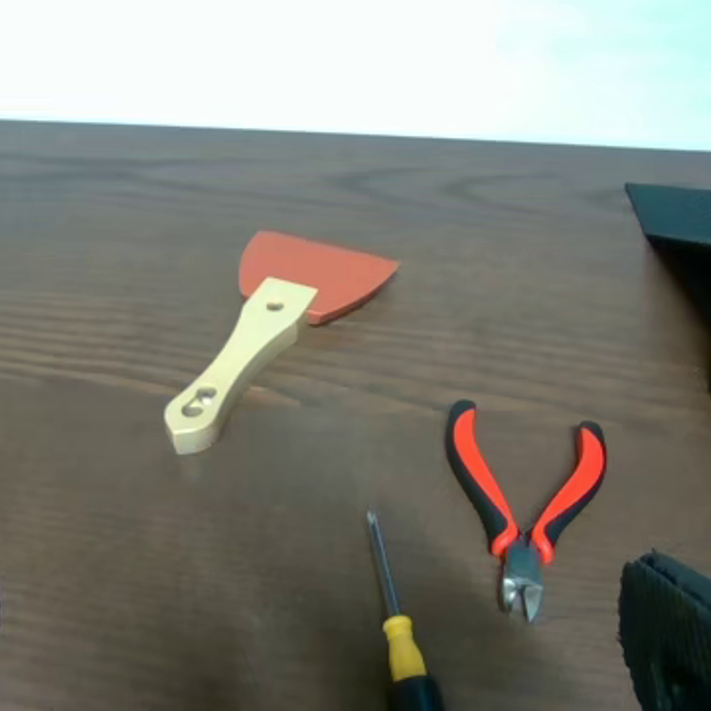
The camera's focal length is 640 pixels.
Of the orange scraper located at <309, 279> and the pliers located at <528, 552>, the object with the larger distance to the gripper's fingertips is the orange scraper.
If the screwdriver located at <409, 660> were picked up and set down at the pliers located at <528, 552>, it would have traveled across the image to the right.
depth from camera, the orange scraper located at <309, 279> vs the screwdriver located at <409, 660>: farther
